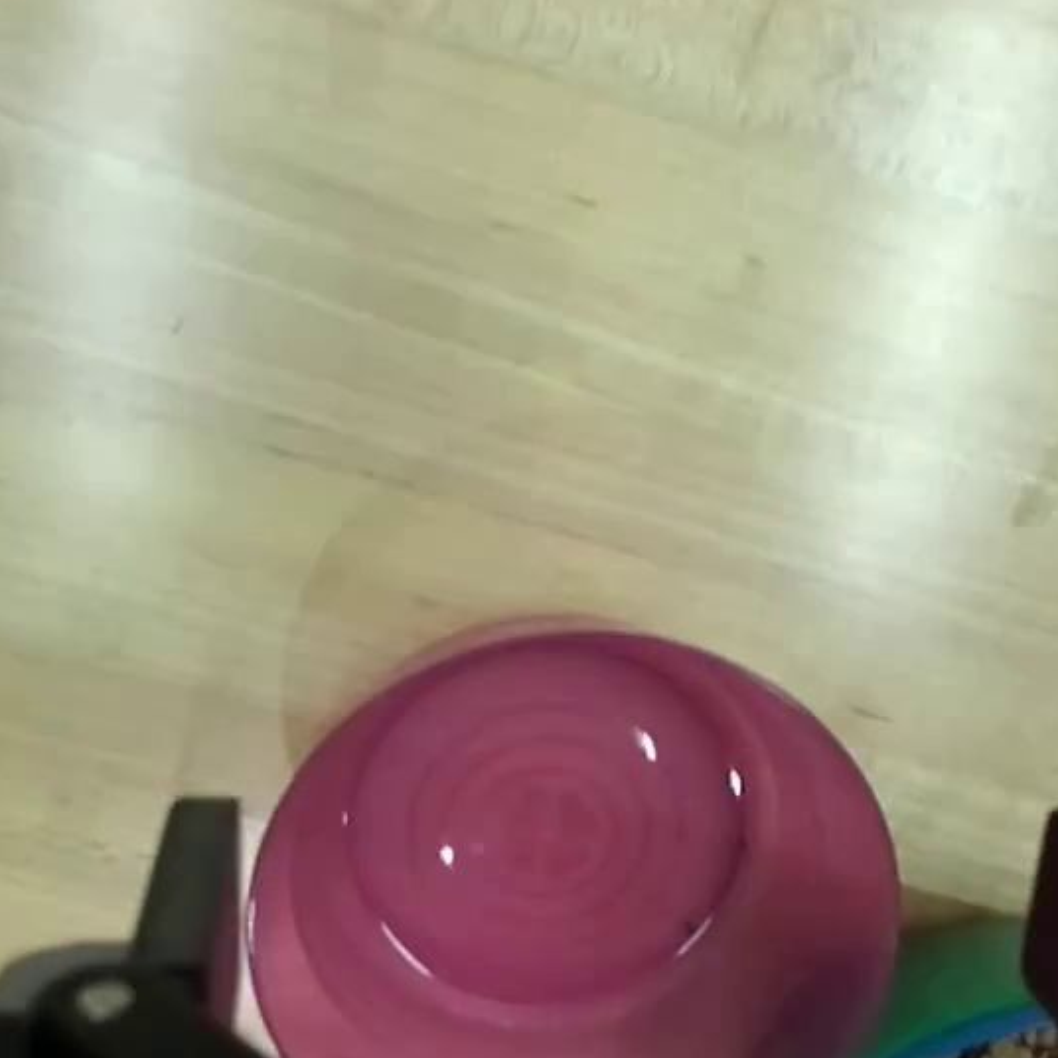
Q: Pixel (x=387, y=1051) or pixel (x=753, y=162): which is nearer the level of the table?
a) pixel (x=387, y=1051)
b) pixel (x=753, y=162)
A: b
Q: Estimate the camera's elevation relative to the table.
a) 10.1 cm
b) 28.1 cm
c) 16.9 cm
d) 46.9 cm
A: b
